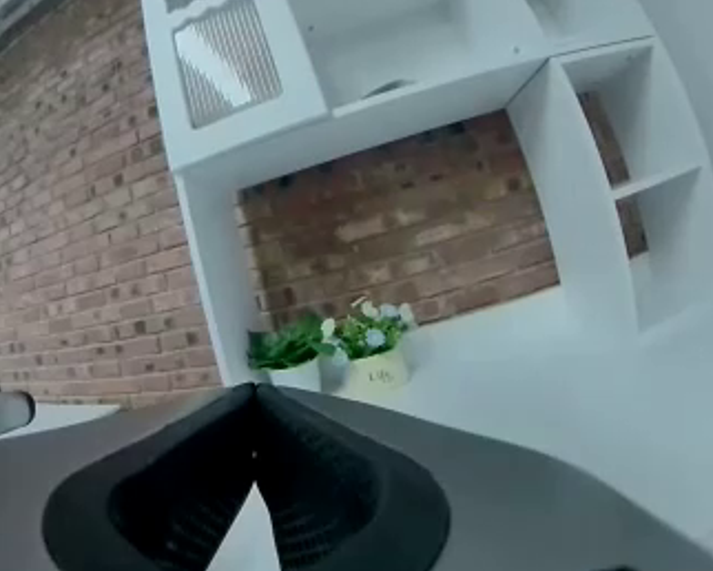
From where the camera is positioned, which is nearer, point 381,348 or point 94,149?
point 381,348

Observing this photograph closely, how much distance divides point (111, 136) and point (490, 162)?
1130mm

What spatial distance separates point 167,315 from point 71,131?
763 mm

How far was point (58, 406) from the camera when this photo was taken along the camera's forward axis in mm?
882

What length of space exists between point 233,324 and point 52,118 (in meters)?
1.114

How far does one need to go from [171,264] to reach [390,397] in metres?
0.671

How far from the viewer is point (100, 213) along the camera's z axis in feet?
2.735

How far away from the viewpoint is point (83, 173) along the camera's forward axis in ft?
2.686

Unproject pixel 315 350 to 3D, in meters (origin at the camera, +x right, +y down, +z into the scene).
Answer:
(-0.079, 0.132, 0.674)

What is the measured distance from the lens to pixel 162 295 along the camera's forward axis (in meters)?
0.859

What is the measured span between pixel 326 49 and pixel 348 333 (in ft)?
2.235

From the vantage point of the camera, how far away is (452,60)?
71.5 centimetres

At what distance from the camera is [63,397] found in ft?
2.969

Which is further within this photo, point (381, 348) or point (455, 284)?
point (455, 284)

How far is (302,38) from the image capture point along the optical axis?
1.566ft

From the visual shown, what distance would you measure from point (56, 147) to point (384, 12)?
1.182 m

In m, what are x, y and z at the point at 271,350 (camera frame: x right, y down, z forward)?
(-0.164, 0.133, 0.652)

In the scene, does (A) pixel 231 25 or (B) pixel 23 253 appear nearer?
(A) pixel 231 25

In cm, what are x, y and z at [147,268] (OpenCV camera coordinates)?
(-60.6, -3.3, 85.1)

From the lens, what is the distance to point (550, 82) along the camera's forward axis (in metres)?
0.529

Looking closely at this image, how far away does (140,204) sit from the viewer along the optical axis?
830 millimetres
